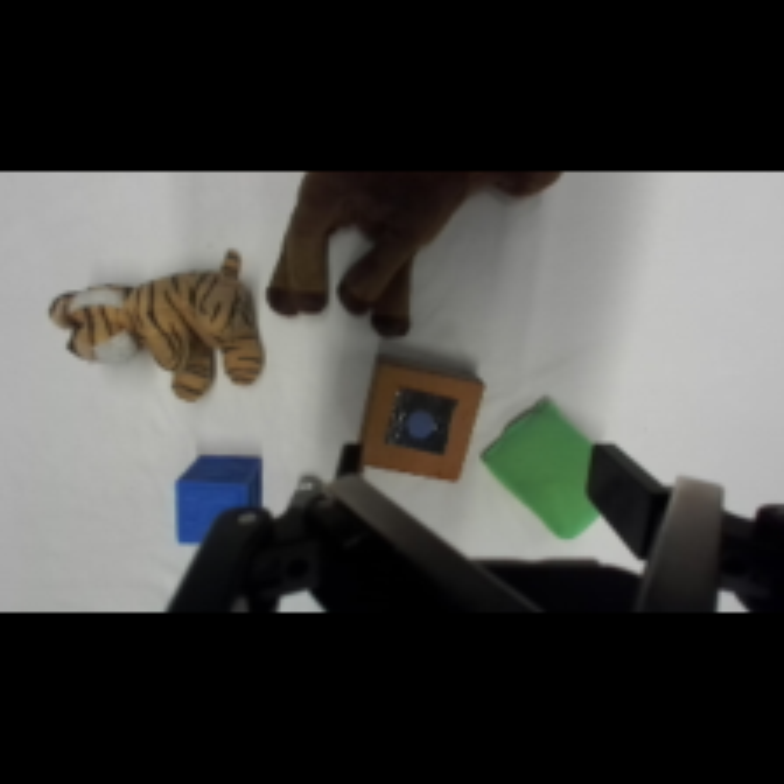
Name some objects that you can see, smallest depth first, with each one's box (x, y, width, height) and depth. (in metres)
- brown plush toy: [266, 172, 294, 164], 0.283 m
- brown plush toy: [49, 252, 217, 150], 0.302 m
- blue cube: [175, 458, 87, 88], 0.334 m
- orange box: [360, 357, 123, 126], 0.344 m
- green block: [483, 399, 115, 140], 0.363 m

